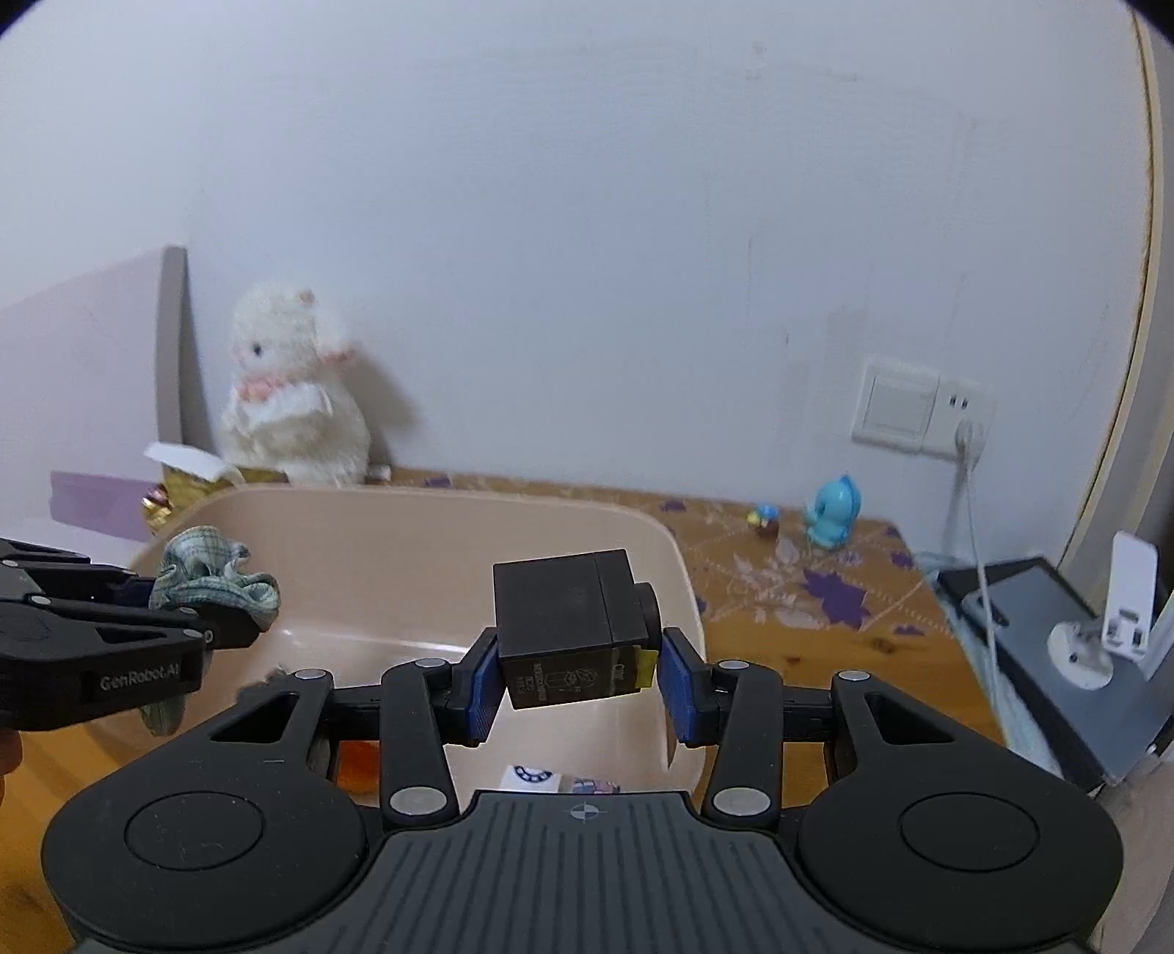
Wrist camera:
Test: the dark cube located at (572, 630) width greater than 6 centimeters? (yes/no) No.
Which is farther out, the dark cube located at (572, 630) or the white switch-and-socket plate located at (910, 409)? white switch-and-socket plate
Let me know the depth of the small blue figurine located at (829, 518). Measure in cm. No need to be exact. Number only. 49
